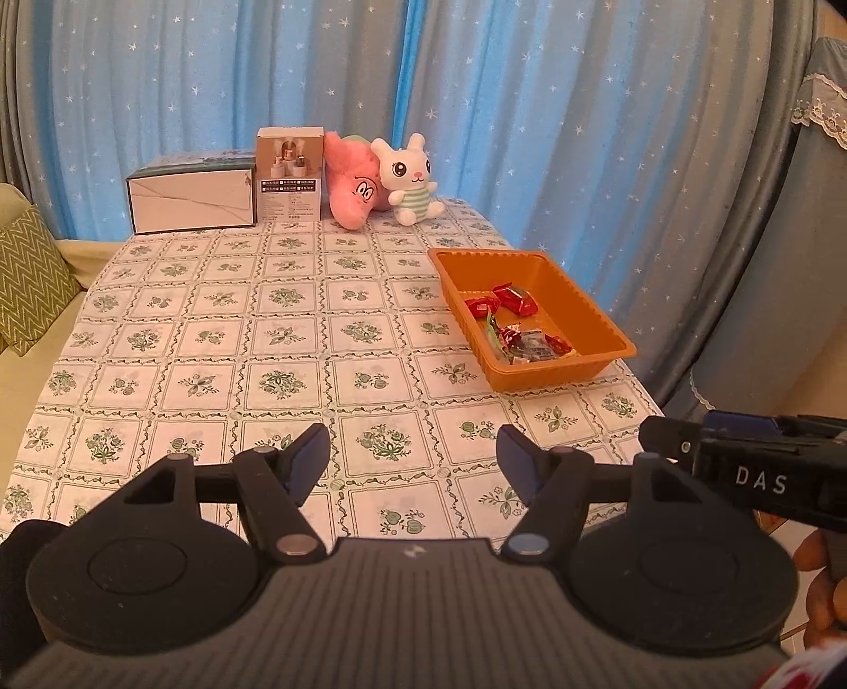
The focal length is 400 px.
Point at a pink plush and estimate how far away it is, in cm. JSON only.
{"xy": [355, 186], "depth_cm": 76.9}
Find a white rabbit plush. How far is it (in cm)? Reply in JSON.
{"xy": [411, 180], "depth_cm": 76.2}
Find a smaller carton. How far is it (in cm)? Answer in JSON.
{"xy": [290, 178], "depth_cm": 72.4}
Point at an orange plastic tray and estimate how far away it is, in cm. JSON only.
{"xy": [609, 326], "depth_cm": 49.7}
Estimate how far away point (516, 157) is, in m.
0.995
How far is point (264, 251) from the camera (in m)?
0.666
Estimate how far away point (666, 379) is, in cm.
132.7
